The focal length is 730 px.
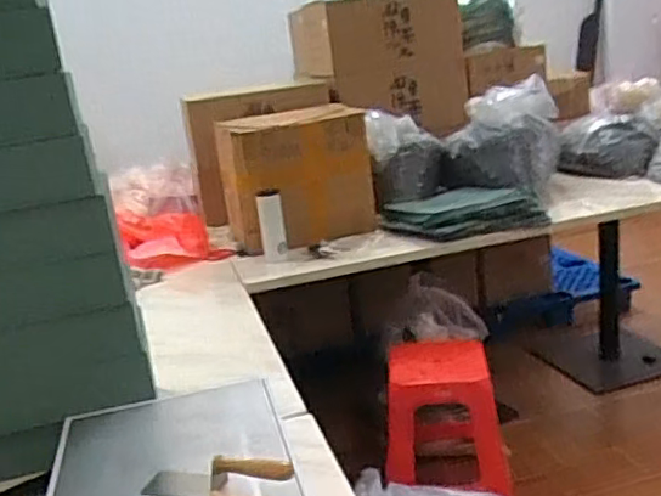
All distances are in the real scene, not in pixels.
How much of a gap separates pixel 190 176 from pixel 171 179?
7.9 centimetres

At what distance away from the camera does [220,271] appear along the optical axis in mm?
2170

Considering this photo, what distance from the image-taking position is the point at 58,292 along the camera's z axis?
1124 mm

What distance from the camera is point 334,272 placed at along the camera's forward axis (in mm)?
2103

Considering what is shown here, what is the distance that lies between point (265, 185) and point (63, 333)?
42.07 inches

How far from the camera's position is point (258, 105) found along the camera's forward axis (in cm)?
254.6

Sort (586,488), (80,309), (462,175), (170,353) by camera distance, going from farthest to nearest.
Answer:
1. (462,175)
2. (586,488)
3. (170,353)
4. (80,309)

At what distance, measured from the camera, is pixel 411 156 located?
8.239 feet

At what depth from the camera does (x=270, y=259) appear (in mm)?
2196

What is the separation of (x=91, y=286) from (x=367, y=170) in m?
1.397

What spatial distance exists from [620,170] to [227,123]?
1.405m

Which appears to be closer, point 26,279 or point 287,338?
point 26,279

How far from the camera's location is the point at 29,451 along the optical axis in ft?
3.926

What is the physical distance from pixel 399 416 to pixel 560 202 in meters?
0.989

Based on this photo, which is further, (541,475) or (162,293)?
(541,475)

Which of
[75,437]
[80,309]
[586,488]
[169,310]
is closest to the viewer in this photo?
[75,437]

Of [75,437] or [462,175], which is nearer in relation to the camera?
[75,437]

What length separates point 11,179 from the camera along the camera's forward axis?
40.73 inches

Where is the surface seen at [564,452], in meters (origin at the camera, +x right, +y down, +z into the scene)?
(0.742, 0.650, 2.334)

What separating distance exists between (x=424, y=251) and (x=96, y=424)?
4.316 ft

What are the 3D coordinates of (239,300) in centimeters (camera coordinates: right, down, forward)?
(-23.5, 13.7, 189.5)

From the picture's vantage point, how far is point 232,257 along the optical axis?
2267 mm

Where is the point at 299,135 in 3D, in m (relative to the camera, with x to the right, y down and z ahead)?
(-0.092, -0.330, 2.165)
